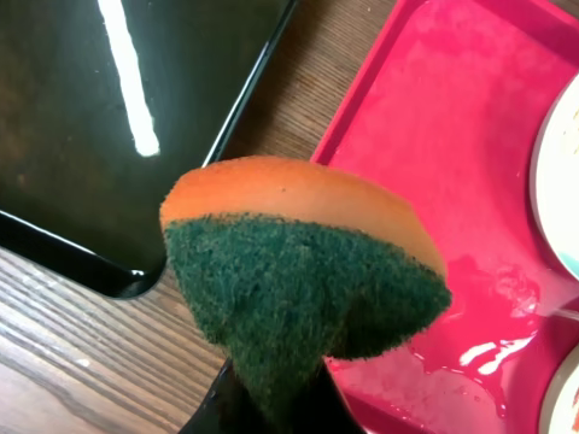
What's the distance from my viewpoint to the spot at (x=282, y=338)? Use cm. 6 cm
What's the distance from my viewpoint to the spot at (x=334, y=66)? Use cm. 26 cm
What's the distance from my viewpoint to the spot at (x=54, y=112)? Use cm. 24 cm
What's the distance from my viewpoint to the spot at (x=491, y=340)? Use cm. 28 cm
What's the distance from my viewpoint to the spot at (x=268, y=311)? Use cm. 6 cm
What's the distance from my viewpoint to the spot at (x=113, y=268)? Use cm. 25 cm
